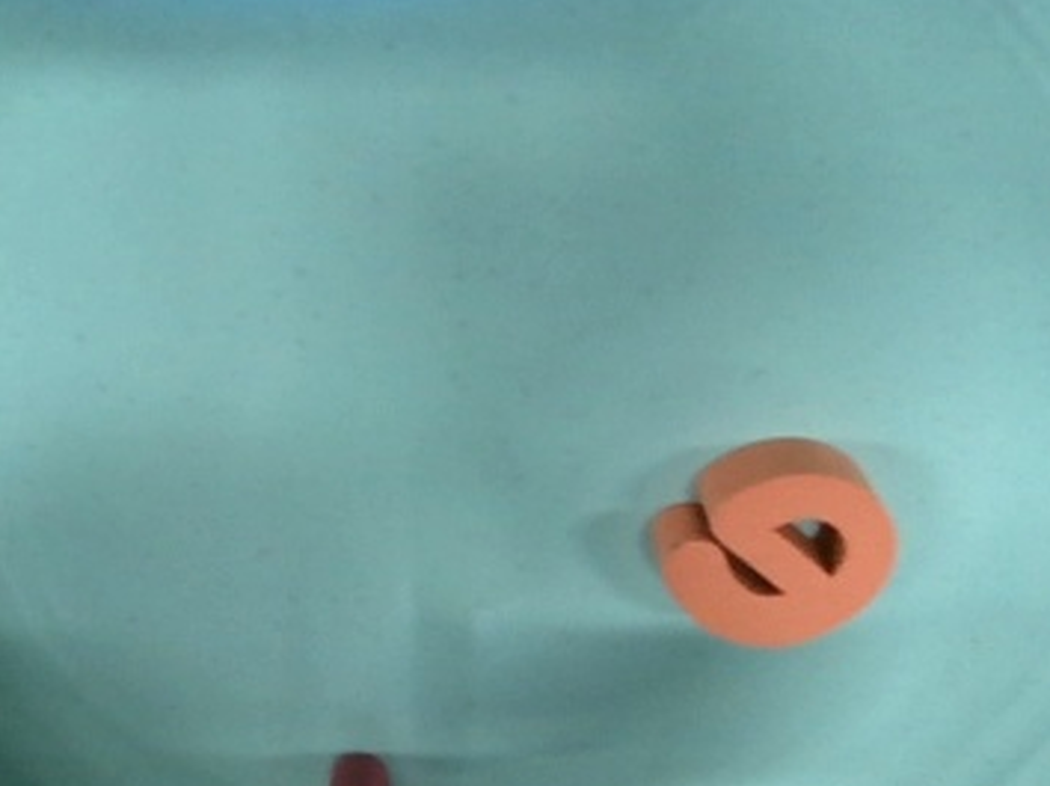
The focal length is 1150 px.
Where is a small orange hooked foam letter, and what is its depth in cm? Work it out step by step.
Pixel: (784, 550)
Edges: (684, 606), (866, 484)
Apparent span = √((866 − 684)² + (606 − 484)²) = 219 px
Real span ≈ 2.5 cm
Depth = focal length × real span ÷ apparent span = 1150 × 2.5 ÷ 219 = 13.1 cm
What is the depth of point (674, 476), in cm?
12.9
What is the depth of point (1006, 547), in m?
0.13
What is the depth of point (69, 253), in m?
0.11
